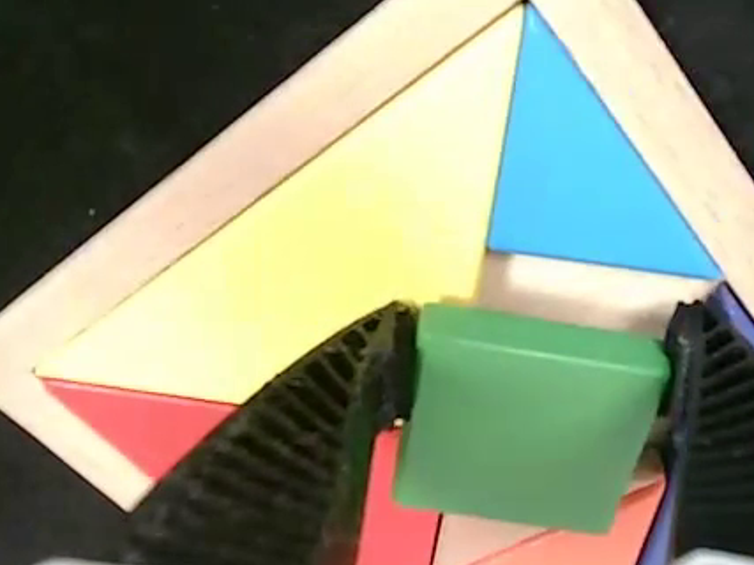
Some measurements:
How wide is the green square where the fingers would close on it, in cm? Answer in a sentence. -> Measured across, the green square comes to 3.7cm.
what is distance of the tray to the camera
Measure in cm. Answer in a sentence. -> The distance between the lens and the tray is 11.0cm.
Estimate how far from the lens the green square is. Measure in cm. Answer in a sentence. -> The green square is at a depth of 12.4cm.
